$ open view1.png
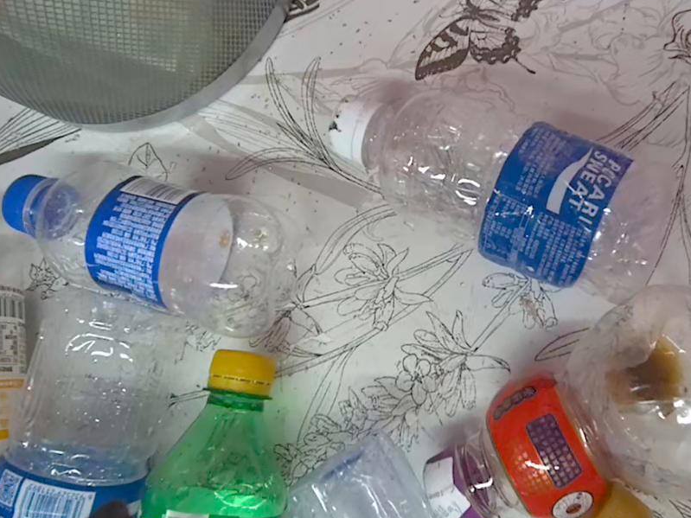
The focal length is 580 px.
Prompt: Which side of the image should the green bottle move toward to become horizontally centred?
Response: right

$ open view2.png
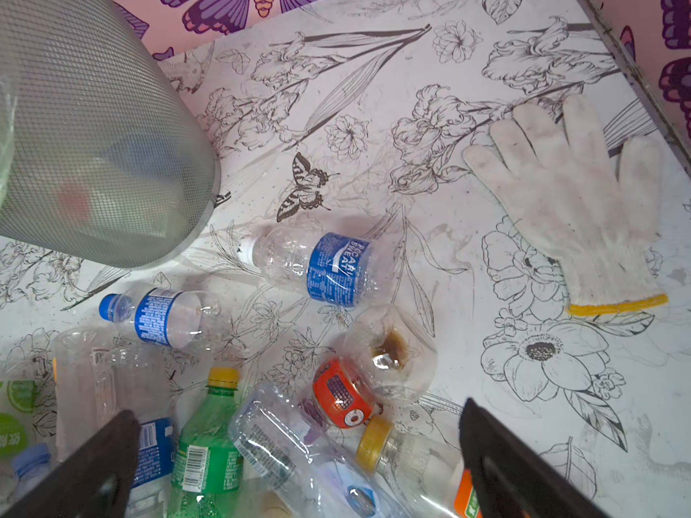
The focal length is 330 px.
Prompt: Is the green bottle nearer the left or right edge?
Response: left

